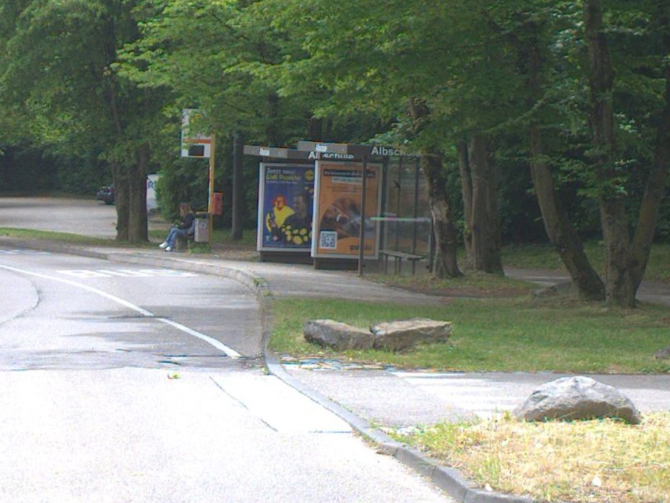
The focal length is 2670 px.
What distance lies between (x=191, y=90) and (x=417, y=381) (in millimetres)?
49729

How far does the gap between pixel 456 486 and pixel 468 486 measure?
0.43 meters

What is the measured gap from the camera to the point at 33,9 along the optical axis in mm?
73349

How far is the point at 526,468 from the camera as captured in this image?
1381 cm

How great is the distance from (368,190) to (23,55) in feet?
74.0

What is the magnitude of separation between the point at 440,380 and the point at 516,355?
2.59 m

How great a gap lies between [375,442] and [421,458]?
62.2 inches

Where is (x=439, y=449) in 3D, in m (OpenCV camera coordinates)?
(0.60, 1.13, 15.42)

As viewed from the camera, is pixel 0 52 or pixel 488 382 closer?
pixel 488 382

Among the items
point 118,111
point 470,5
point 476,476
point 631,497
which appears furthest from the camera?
point 118,111

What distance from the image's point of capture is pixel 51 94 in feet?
254

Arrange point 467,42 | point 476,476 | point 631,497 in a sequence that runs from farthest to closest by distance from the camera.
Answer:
point 467,42
point 476,476
point 631,497

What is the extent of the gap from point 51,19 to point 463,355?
5171cm

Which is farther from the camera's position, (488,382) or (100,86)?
(100,86)

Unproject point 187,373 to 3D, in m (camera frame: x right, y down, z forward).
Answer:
(-1.26, 1.04, 22.76)

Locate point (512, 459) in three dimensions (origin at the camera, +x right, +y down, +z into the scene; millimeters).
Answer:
(945, 1103, 14330)

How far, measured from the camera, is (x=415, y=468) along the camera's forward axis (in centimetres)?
1539

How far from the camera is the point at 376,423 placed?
17.9m

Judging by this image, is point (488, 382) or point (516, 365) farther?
point (516, 365)

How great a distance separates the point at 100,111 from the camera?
7592 cm

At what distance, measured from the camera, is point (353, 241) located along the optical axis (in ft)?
171

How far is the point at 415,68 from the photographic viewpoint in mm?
35712

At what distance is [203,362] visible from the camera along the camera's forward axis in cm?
2446
